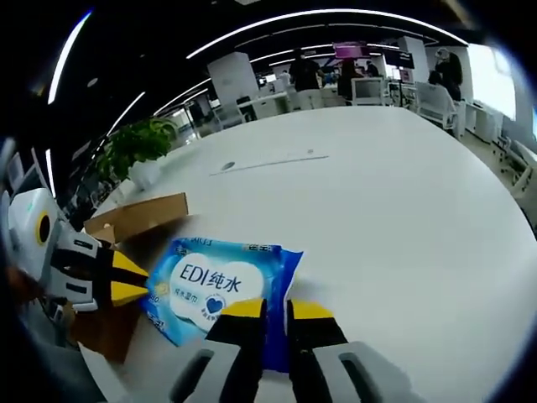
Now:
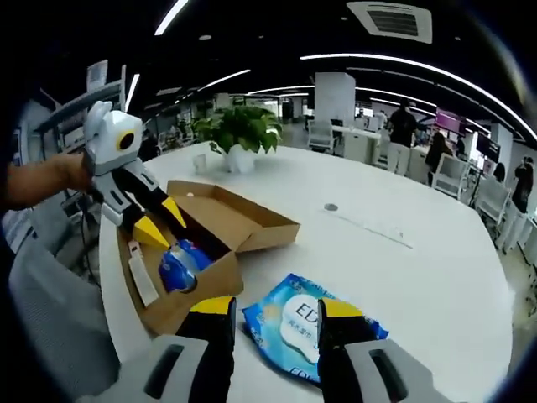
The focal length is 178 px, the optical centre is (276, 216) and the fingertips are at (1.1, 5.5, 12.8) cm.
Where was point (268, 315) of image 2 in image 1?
[160, 293]
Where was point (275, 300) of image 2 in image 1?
[161, 274]
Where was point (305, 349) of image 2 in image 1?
[194, 317]
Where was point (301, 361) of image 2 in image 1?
[197, 334]
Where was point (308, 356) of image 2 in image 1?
[198, 324]
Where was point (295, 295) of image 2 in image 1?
[180, 260]
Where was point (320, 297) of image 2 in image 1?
[204, 251]
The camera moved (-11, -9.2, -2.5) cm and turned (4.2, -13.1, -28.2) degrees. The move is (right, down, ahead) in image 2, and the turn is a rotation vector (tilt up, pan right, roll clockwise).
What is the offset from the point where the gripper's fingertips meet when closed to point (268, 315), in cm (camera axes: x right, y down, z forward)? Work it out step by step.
Same point in image 1: (160, 293)
Lens distortion: too large to triangulate
Estimated depth ≈ 20.1 cm
Right of the camera ≈ -1.0 cm
Down from the camera ≈ 12.6 cm
From the fingertips = (right, down, depth) - fingertips = (-1.0, 12.6, 20.1) - (1.1, 5.5, 12.8) = (-2.1, 7.1, 7.3) cm
Would the fingertips close on that exact spot? no
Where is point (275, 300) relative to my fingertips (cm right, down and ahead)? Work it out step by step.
Same point in image 1: (161, 274)
Lens distortion: too large to triangulate
Estimated depth ≈ 21.6 cm
Right of the camera ≈ -0.1 cm
Down from the camera ≈ 11.0 cm
From the fingertips = (right, down, depth) - fingertips = (-0.1, 11.0, 21.6) - (1.1, 5.5, 12.8) = (-1.2, 5.5, 8.8) cm
Would the fingertips close on that exact spot? no
